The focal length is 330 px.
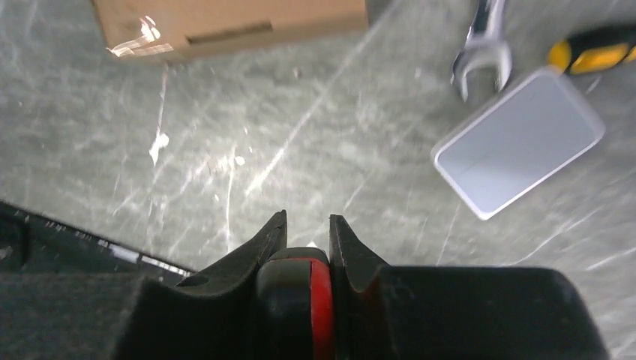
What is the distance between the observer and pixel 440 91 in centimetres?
26.0

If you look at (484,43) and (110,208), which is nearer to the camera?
(484,43)

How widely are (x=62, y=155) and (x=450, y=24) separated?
0.387 metres

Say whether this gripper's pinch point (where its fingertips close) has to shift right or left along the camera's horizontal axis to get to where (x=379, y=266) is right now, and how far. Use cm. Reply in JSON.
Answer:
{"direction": "right", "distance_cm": 2.0}

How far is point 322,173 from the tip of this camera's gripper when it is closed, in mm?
147

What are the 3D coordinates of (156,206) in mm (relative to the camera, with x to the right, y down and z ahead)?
(-171, 29, 331)

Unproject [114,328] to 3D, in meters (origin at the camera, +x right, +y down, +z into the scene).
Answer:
(-0.021, 0.015, 0.032)

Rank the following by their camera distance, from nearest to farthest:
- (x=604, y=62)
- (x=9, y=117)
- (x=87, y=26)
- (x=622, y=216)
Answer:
1. (x=604, y=62)
2. (x=622, y=216)
3. (x=87, y=26)
4. (x=9, y=117)

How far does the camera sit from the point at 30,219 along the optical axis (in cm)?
35.9

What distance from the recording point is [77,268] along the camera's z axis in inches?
14.52

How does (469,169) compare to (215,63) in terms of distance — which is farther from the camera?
(215,63)

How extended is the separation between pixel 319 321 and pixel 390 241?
0.239 m

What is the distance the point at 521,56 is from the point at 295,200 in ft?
0.718

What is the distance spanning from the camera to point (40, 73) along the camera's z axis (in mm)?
310

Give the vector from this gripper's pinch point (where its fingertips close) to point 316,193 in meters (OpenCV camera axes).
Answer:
(-0.001, -0.005, 0.151)

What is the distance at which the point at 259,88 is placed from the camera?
0.281m

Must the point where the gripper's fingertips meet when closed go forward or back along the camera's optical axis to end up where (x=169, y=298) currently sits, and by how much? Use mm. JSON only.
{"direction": "back", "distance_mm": 107}

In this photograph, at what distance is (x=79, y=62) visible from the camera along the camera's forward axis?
30.0 centimetres

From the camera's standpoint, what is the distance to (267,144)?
0.966 ft

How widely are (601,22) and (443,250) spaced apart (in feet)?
0.690

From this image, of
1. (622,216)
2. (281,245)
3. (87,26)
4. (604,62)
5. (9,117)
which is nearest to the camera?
(281,245)

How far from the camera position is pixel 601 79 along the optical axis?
0.241 meters

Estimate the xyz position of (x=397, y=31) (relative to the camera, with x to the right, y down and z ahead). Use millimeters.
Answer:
(58, -115, 253)

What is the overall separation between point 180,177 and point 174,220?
0.049 m

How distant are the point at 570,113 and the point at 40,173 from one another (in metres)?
0.493

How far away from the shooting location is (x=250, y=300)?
0.243 feet
